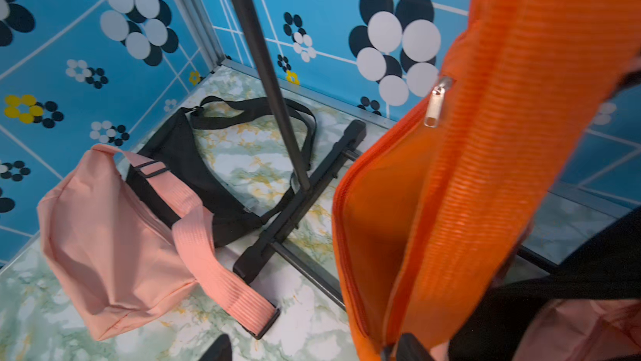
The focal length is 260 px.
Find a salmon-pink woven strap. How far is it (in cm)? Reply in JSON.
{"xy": [246, 305], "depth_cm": 30.8}
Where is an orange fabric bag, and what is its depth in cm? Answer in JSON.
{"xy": [439, 197], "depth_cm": 8.9}
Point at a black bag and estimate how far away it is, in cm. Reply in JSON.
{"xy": [171, 146], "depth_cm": 50.6}
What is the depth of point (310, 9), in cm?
43.4
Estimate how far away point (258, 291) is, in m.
0.359
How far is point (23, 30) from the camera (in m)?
0.399
